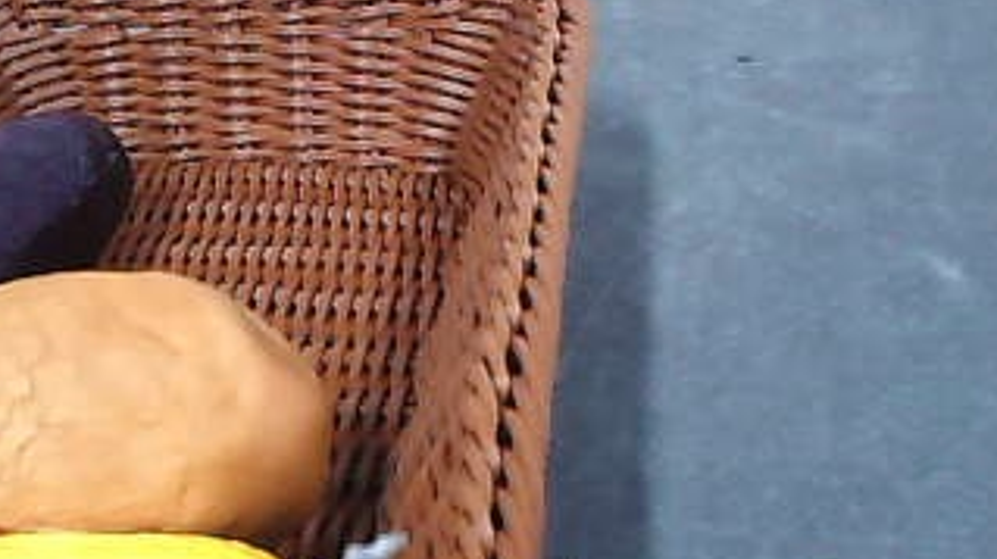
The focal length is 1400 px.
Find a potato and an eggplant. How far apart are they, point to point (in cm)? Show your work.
Potato: at (57, 401), depth ≈ 23.9 cm
Eggplant: at (29, 198), depth ≈ 33.4 cm
Difference across the image ≈ 5.1 cm
Depth difference = 33.4 − 23.9 = 9.5 cm
Straight-line distance = √(difference across the image² + depth difference²) = √(5.1² + 9.5²) = 10.8 cm
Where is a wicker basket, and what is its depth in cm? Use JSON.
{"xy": [348, 129], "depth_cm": 40.8}
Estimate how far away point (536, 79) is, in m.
0.333
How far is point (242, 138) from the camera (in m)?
0.414
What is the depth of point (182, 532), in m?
0.241
